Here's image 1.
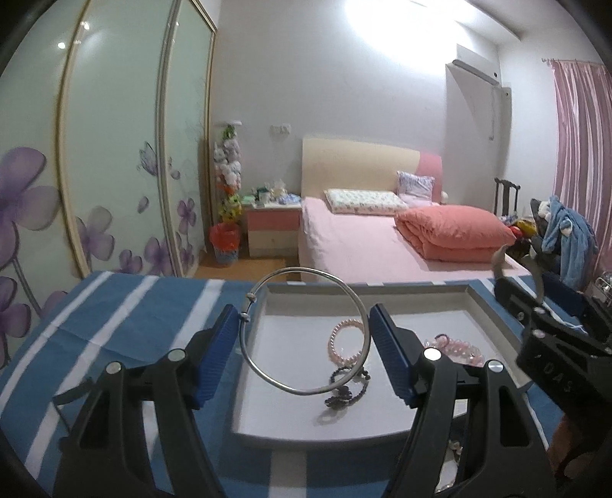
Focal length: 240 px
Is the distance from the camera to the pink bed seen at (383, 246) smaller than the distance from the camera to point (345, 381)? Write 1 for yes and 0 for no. 0
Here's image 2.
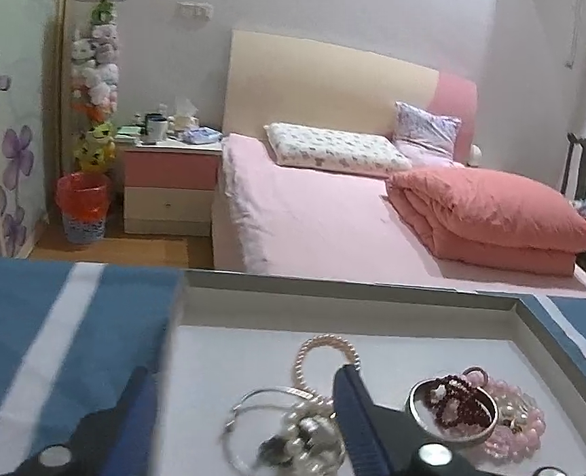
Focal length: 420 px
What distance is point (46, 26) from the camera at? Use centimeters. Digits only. 151.9
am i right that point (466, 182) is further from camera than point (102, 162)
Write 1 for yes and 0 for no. 0
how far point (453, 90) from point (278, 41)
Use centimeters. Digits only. 105.8
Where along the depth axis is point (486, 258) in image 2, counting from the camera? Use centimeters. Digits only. 126.2
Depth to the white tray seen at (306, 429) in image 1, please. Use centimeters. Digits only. 15.7
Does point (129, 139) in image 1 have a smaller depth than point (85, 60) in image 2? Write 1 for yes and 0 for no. 1
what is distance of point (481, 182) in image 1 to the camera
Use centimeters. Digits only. 222.5
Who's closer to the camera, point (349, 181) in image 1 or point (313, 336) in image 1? point (313, 336) in image 1
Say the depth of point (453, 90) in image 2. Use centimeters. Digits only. 224.7
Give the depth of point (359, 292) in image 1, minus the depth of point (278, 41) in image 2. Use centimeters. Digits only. -165.6
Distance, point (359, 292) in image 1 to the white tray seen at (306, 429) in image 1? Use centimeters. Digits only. 19.8
